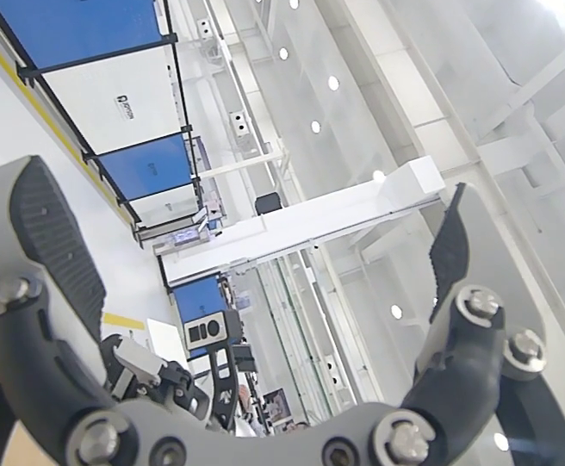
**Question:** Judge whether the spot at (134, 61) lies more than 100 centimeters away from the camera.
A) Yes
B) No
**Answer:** A

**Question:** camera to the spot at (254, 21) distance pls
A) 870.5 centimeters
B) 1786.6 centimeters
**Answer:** A

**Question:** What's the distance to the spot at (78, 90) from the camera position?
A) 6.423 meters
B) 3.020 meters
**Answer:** B

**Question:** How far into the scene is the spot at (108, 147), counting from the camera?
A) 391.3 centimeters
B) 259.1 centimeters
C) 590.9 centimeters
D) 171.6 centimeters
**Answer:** A

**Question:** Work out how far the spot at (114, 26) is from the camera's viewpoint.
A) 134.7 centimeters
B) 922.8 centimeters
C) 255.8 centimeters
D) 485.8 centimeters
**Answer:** C

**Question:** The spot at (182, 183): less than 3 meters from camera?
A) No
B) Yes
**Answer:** A

